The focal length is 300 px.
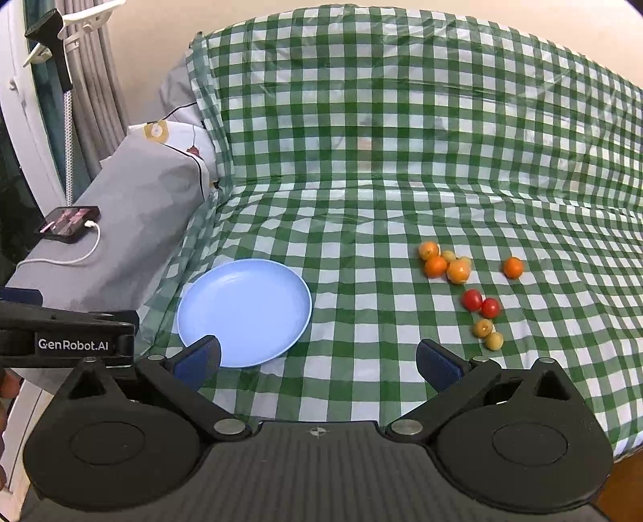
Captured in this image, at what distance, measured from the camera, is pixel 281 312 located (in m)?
0.419

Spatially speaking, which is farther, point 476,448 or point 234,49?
point 234,49

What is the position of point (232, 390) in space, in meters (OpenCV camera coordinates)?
(-0.106, 0.148, 0.335)

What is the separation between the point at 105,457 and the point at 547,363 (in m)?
0.120

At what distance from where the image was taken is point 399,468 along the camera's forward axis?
0.045 meters

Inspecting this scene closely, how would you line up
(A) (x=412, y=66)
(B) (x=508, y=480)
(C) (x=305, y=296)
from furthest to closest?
(A) (x=412, y=66) > (C) (x=305, y=296) > (B) (x=508, y=480)

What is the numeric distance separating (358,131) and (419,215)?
23.8cm

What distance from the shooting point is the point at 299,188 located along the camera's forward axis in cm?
67.3

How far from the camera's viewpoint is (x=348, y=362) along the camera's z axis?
0.359 metres

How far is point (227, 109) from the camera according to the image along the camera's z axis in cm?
60.5

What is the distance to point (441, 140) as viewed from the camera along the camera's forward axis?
606 millimetres

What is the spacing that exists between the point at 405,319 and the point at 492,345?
13.0 cm

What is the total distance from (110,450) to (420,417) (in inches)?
2.65

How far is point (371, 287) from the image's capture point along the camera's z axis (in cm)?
45.5

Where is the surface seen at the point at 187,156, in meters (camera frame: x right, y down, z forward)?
(-0.272, -0.232, 0.549)

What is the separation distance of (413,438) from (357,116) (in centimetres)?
66.8

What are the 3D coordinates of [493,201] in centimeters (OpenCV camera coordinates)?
(38.6, -14.9, 57.5)

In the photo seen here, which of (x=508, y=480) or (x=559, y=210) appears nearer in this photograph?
(x=508, y=480)

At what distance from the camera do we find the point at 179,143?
1.947 ft

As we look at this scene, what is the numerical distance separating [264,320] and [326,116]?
1.525 ft

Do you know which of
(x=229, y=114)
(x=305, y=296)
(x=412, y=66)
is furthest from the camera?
(x=229, y=114)

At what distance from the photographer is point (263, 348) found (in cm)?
37.8

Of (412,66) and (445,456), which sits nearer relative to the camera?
(445,456)
